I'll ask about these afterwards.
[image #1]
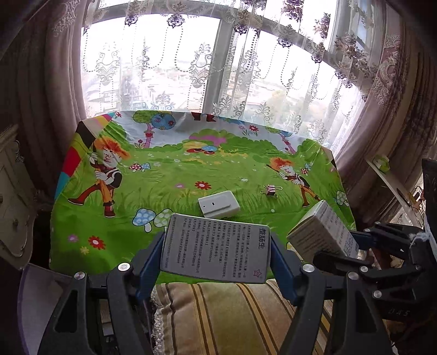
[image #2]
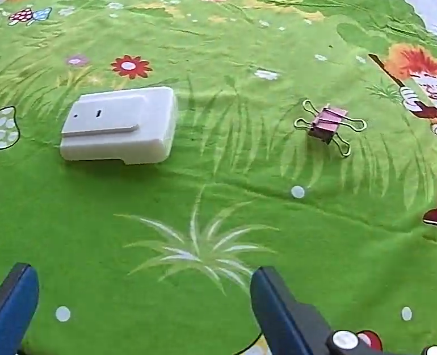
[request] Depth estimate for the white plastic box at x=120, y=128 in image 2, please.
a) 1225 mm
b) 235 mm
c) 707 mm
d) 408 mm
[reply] b)
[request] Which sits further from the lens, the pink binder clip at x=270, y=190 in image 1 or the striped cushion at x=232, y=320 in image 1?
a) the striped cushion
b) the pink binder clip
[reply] b)
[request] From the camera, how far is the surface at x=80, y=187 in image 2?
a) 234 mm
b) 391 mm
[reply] a)
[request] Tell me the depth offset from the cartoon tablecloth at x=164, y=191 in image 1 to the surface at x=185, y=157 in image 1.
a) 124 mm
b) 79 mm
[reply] a)
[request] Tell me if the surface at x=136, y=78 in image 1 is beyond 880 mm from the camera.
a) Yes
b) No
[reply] b)
